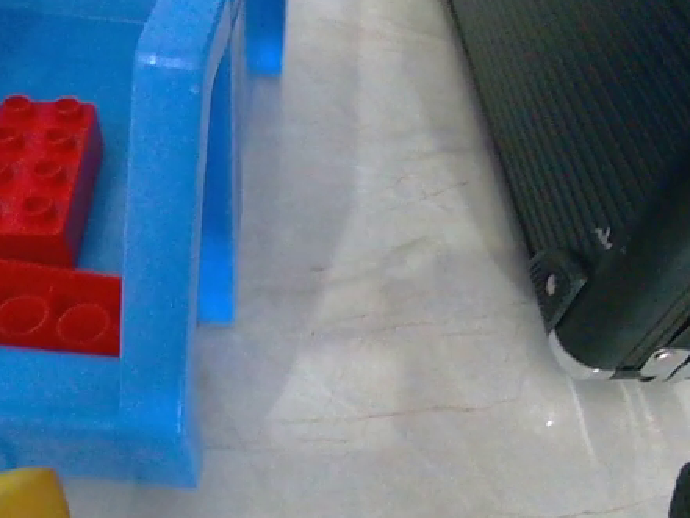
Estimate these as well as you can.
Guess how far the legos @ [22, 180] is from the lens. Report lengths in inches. 7.8 inches
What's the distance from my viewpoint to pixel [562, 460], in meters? 0.180 meters
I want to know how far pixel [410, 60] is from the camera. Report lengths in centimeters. 30.8 centimeters
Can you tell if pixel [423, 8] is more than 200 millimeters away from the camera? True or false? true
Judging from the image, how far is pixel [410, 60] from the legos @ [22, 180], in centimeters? 19.1 centimeters
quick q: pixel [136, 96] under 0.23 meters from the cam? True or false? true
